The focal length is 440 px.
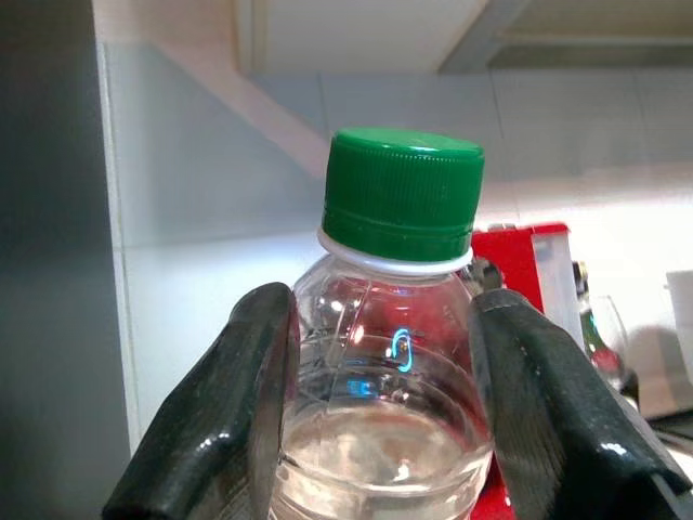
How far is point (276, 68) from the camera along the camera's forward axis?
57.6 cm

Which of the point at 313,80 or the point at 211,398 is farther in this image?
the point at 313,80

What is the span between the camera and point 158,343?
50.2cm

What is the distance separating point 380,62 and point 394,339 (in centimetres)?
57.7

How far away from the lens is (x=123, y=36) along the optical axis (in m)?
0.54

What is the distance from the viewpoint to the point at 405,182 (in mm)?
72

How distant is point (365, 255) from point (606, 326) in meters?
0.70

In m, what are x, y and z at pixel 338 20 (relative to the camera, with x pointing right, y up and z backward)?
(-0.014, 0.272, -0.500)

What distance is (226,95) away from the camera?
55.9cm

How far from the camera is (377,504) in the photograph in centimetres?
10.0

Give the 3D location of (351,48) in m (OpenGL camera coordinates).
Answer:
(0.001, 0.267, -0.557)

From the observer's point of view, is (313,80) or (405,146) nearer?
(405,146)

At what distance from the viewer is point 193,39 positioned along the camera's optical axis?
558 millimetres

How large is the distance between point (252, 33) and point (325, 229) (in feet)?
1.68

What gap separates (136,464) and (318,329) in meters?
0.05

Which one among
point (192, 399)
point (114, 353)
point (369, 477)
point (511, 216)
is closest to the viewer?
point (192, 399)

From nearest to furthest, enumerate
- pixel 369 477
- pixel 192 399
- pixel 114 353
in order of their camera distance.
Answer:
1. pixel 192 399
2. pixel 369 477
3. pixel 114 353

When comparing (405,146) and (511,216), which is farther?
(511,216)

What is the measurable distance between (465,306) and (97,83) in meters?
0.58

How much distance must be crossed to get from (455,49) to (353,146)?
59.0 cm

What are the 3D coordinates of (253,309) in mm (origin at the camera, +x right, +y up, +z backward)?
(-18, -9, -84)

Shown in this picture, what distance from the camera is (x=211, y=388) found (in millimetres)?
62

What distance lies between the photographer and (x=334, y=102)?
59.0cm
